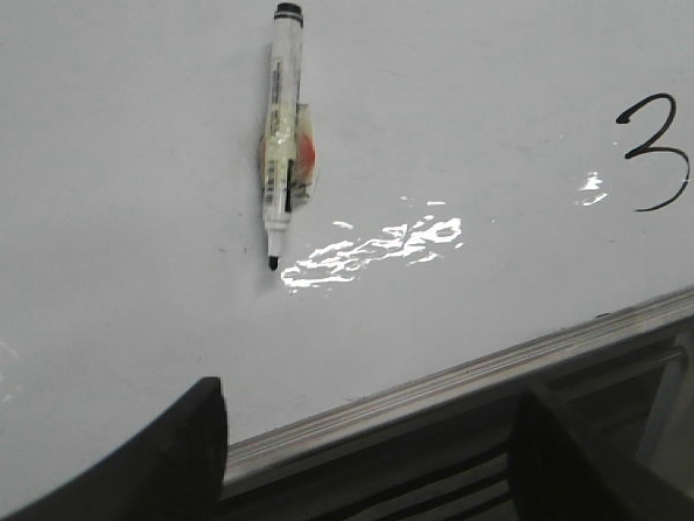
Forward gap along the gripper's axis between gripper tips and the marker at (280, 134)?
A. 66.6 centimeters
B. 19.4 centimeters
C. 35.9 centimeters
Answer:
B. 19.4 centimeters
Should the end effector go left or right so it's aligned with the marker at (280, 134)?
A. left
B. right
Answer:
A. left
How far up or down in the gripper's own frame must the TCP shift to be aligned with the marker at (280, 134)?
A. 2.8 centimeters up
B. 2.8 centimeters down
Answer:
A. 2.8 centimeters up
